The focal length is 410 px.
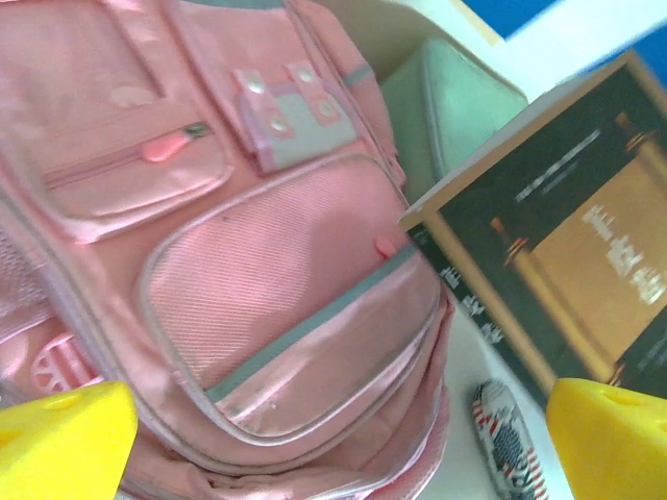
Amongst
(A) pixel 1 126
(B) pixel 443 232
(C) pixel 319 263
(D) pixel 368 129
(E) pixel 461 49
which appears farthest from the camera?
(E) pixel 461 49

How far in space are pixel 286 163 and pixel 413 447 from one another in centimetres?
22.7

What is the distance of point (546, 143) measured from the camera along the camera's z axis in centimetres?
17.7

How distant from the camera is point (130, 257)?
0.731 feet

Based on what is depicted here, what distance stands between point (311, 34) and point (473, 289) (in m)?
0.32

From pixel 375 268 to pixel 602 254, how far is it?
0.16 meters

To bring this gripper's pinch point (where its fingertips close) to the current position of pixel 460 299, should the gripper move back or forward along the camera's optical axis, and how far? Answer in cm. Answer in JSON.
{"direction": "forward", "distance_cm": 7.1}

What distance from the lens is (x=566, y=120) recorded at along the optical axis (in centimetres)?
18.2

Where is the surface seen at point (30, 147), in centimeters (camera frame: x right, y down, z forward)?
(-15.8, -5.3, 21.1)

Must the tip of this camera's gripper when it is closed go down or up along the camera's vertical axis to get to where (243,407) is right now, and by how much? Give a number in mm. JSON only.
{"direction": "down", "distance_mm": 55}

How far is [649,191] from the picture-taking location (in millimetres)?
187

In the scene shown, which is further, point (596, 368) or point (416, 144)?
point (416, 144)

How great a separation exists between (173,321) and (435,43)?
1.358 feet

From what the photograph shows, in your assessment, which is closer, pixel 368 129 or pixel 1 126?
pixel 1 126

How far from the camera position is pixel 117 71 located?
0.819 ft

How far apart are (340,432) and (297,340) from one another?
0.241 feet

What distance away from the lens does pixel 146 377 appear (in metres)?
0.22

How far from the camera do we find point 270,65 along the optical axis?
1.080 feet

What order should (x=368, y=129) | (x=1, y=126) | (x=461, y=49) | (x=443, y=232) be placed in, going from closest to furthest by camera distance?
(x=443, y=232)
(x=1, y=126)
(x=368, y=129)
(x=461, y=49)

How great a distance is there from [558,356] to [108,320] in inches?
8.45

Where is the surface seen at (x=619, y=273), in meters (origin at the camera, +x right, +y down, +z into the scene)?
(0.124, 0.010, 0.176)

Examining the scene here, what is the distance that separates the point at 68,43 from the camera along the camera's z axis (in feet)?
0.78

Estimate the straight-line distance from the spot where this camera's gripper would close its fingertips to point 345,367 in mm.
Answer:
182

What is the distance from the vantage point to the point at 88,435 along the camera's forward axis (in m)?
0.08

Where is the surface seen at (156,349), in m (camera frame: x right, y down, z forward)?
(-0.095, 0.054, 0.218)

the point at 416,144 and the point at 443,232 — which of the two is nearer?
the point at 443,232

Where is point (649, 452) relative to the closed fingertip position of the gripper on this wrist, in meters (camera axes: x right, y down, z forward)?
(0.049, -0.003, -0.029)
